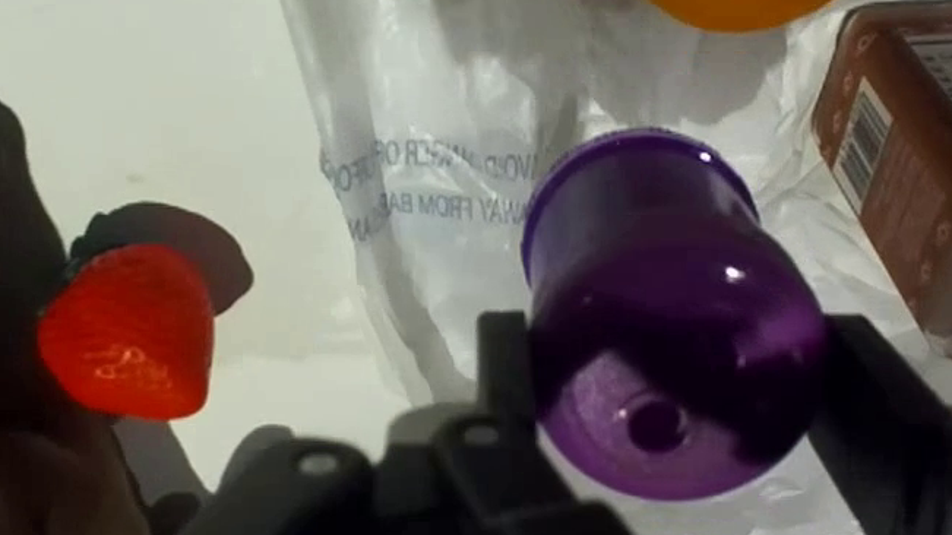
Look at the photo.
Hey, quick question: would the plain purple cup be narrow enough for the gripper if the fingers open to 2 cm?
no
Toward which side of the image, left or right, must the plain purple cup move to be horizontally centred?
left
